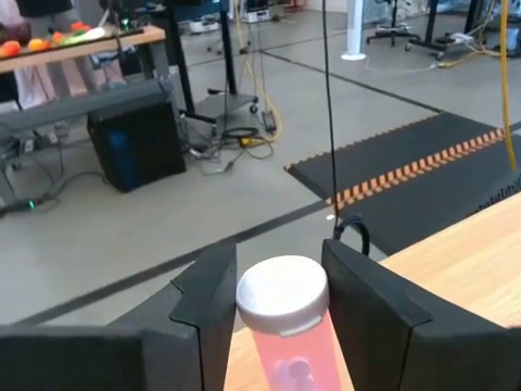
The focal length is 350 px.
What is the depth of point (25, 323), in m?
1.414
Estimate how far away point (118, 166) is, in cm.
208.6
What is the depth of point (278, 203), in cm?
189.9
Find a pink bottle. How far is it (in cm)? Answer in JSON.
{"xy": [283, 286], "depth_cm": 9.6}
